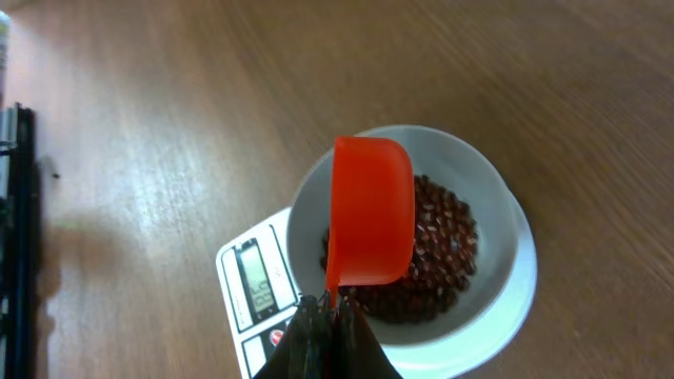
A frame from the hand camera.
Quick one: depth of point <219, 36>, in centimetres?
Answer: It's about 43.6 cm away.
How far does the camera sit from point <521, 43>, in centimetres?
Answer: It's 29.7 cm away.
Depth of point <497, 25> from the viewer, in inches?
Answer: The depth is 12.3 in.
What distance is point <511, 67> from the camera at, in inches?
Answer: 11.5 in, roughly.
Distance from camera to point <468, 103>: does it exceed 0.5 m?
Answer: nope
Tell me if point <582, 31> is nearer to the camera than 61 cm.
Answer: yep
